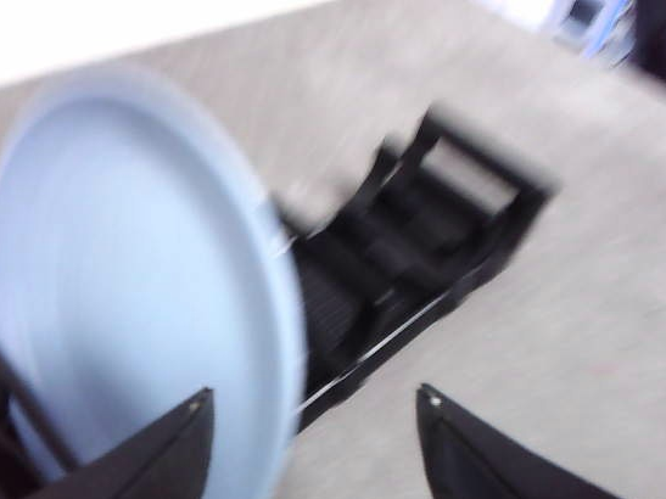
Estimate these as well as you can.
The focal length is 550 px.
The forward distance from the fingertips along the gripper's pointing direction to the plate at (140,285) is 11.3cm.
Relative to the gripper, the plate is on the left.
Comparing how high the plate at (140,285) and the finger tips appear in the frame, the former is higher.
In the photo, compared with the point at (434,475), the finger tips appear higher.
